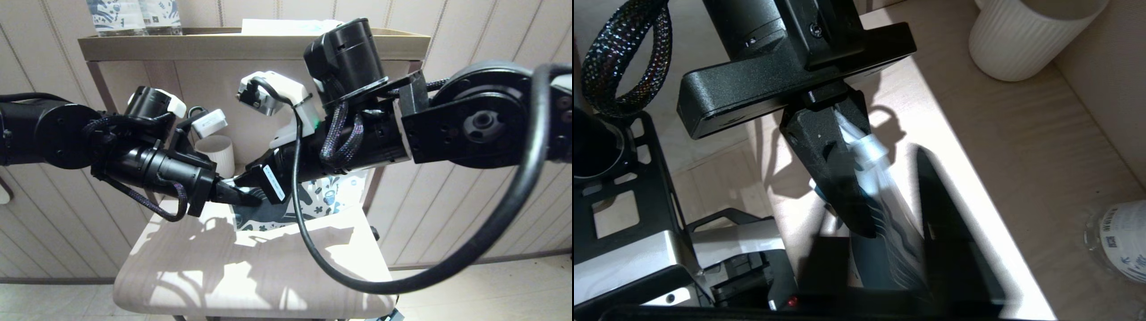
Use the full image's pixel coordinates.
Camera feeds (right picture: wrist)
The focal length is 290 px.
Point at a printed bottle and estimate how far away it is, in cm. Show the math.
Position in the image: (1119, 240)
Edges: (1115, 205), (1115, 273)
Size in pixels = 273 - 205 = 68 px
Actual size ~ 5.9 cm
Distance = focal length * actual size / size in pixels = 290 * 5.9 / 68 = 25.2 cm
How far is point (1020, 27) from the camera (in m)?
0.266
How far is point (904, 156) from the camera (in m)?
0.304
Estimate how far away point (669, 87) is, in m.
1.283
